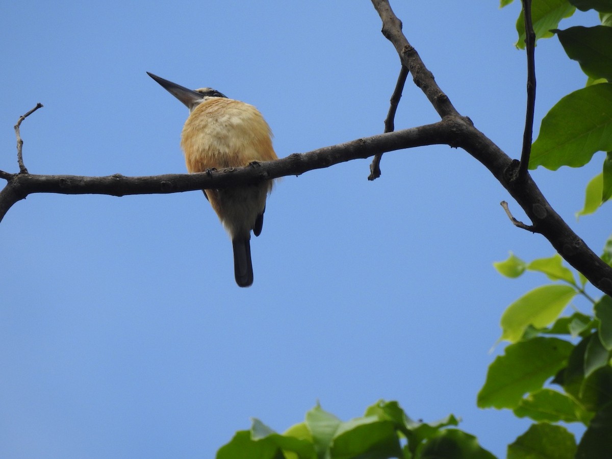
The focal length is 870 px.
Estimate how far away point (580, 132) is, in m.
0.475
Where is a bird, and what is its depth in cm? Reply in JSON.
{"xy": [227, 149], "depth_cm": 81.8}
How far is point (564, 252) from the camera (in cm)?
49.7
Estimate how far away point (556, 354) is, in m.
0.468
